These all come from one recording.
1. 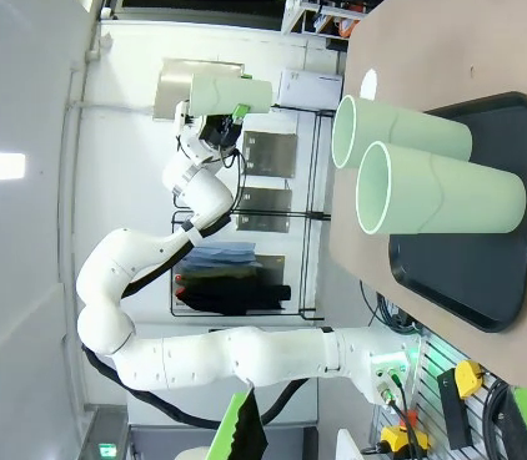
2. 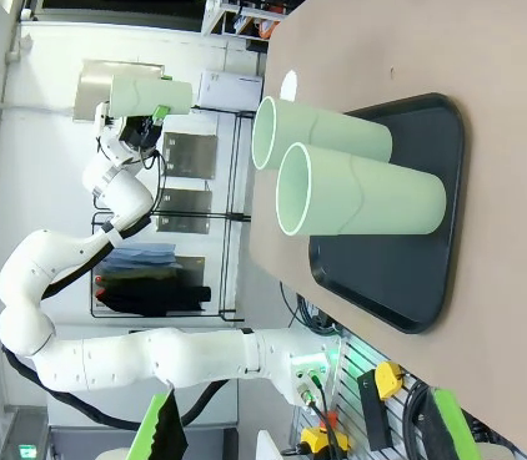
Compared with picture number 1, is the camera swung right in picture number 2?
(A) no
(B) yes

(B)

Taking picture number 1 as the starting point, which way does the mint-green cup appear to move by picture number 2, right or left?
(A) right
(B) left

(B)

